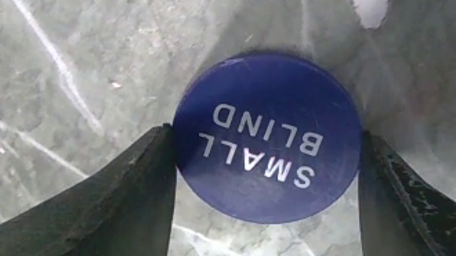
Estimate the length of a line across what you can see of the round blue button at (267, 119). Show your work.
Real size ≈ 4.3 cm
Edge pixels: (267, 53), (267, 223)
Size in pixels = 223 - 53 = 170 px
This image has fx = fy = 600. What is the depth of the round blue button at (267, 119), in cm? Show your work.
Distance = focal length × real size / size in pixels = 600 × 4.3 / 170 = 15.2 cm
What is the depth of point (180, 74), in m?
0.151
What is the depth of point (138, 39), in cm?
14.8
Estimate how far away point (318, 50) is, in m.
0.143
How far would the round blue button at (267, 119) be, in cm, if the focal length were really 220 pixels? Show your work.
Distance = focal length × real size / size in pixels = 220 × 4.3 / 170 = 5.6 cm
